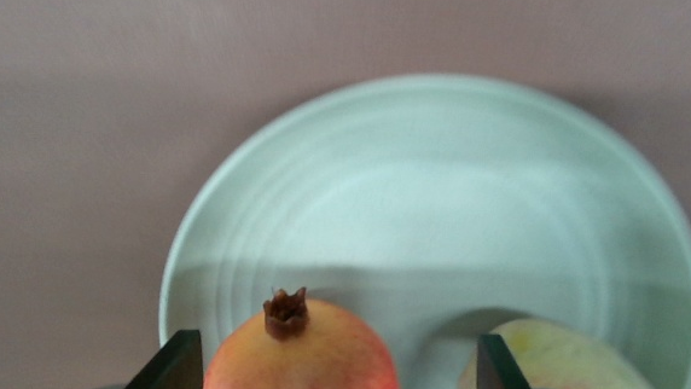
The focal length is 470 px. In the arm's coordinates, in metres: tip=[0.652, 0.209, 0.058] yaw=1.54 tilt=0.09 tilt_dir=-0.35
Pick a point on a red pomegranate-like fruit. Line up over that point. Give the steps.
Red pomegranate-like fruit: at (301, 384)
Spot straight below the gripper: (346, 327)
Error right in the picture ≈ -0.014 m
Error up in the picture ≈ -0.009 m
Picture right, in the arm's axes = (cos(yaw), sin(yaw)) = (cos(1.54), sin(1.54)) = (0.031, 1.000)
Picture up, in the arm's axes = (-sin(yaw), cos(yaw)) = (-1.000, 0.031)
Move = error right × picture right + error up × picture up = -0.014 × (0.031, 1.000) + (-0.009) × (-1.000, 0.031) = (0.009, -0.014) m
Goal = tip + move = (0.652, 0.209) + (0.009, -0.014) = (0.661, 0.195) m
Length of the move = √(0.009² + (-0.014)²) = 0.017 m
Already lined up (within 0.02 m)? 0.017 < 0.02, so yes
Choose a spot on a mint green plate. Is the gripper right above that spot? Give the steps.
Mint green plate: at (442, 205)
Spot straight below the gripper: (346, 327)
Error right in the picture ≈ 0.041 m
Error up in the picture ≈ 0.034 m
Picture right, in the arm's axes = (cos(yaw), sin(yaw)) = (cos(1.54), sin(1.54)) = (0.031, 1.000)
Picture up, in the arm's axes = (-sin(yaw), cos(yaw)) = (-1.000, 0.031)
Move = error right × picture right + error up × picture up = 0.041 × (0.031, 1.000) + 0.034 × (-1.000, 0.031) = (-0.033, 0.042) m
Goal = tip + move = (0.652, 0.209) + (-0.033, 0.042) = (0.619, 0.251) m
Length of the move = √((-0.033)² + 0.042²) = 0.053 m
Lined up (within 0.02 m)? 0.053 ≥ 0.02, so no
